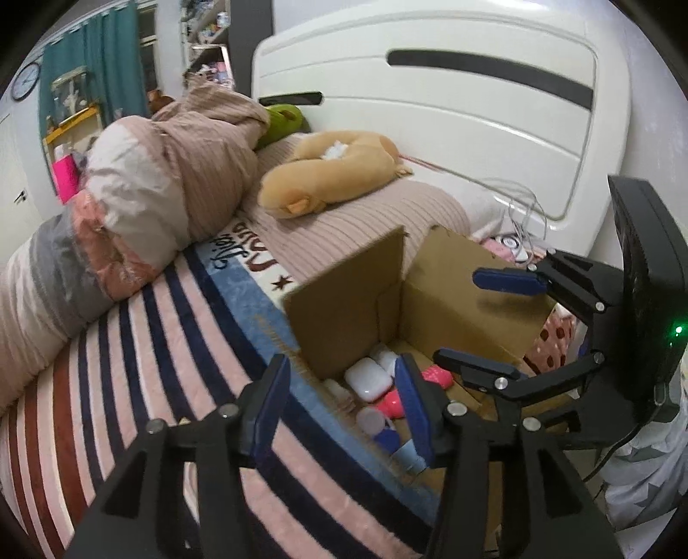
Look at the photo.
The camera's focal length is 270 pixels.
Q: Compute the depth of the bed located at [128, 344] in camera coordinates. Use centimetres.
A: 35.9 centimetres.
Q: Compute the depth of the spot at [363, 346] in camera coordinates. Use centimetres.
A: 30.1 centimetres.
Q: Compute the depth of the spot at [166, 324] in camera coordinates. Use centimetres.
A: 39.4 centimetres.
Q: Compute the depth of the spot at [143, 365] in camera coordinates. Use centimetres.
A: 32.9 centimetres.
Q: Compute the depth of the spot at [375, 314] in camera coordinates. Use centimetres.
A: 27.9 centimetres.
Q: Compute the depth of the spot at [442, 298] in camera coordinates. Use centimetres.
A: 24.5 centimetres.
